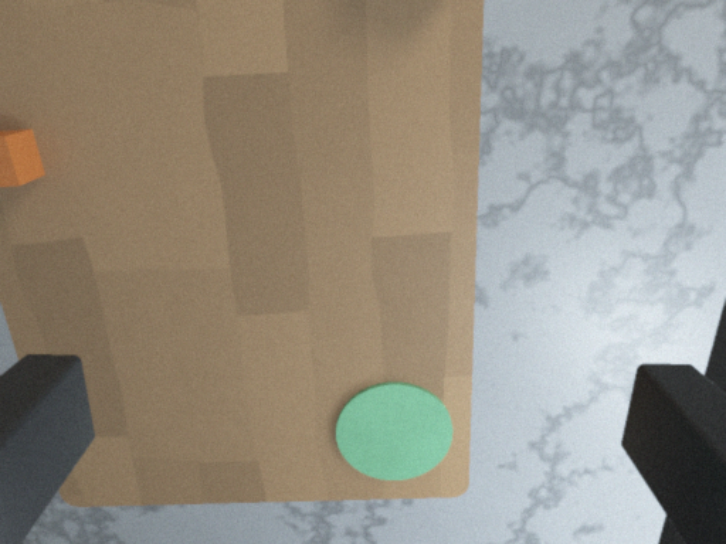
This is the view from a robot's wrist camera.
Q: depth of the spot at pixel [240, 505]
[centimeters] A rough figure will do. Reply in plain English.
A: That's 46 centimetres.
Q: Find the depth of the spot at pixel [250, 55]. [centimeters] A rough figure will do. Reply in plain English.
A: Depth: 34 centimetres.
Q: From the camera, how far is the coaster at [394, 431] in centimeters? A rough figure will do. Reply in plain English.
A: It's roughly 43 centimetres from the lens.
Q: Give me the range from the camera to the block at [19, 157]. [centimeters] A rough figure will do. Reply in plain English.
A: Approximately 34 centimetres.
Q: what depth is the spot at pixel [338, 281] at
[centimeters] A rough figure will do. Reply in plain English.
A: Roughly 39 centimetres.
